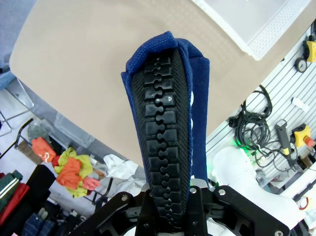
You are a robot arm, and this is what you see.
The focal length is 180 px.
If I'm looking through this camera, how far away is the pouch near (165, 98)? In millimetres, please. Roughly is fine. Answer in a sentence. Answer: The estimated depth of the pouch near (165, 98) from the camera is 77 millimetres.
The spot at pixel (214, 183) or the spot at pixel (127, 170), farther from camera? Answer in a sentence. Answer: In terms of distance to the camera, between the spot at pixel (214, 183) and the spot at pixel (127, 170) the larger belongs to the spot at pixel (127, 170).
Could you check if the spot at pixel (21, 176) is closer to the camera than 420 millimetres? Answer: No.
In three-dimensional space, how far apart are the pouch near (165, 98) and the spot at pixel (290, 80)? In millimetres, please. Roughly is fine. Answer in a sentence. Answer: The actual distance between the pouch near (165, 98) and the spot at pixel (290, 80) is close to 704 millimetres.
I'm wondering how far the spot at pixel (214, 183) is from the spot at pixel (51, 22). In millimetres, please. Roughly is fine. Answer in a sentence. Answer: A straight line from the spot at pixel (51, 22) to the spot at pixel (214, 183) would be 822 millimetres long.
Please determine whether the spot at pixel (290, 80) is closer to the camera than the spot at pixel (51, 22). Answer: No.
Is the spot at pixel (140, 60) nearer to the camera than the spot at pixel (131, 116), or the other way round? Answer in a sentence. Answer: Between the spot at pixel (131, 116) and the spot at pixel (140, 60), the lens is nearest to the spot at pixel (140, 60).
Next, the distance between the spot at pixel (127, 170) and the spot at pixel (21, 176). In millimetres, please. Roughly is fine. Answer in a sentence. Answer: The Euclidean distance from the spot at pixel (127, 170) to the spot at pixel (21, 176) measures 971 millimetres.
